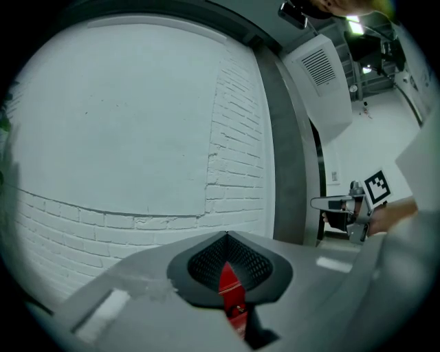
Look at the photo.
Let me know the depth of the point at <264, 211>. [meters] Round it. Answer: roughly 0.60 meters
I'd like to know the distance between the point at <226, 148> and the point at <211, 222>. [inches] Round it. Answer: roughly 14 inches
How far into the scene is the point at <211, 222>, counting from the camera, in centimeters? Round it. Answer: roughly 43 centimeters
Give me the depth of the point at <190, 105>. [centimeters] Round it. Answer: roughly 41 centimeters
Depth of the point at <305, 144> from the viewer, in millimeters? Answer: roughly 502 millimeters
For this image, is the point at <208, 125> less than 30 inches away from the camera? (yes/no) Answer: yes
